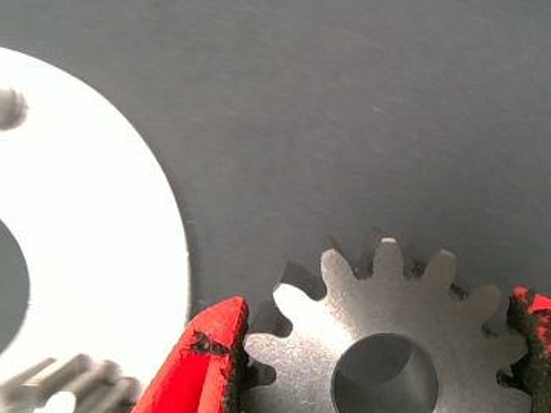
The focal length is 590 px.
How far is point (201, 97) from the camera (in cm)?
16.8
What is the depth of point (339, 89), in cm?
16.9
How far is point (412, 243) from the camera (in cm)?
16.5
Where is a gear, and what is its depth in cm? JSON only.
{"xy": [382, 386], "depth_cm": 9.0}
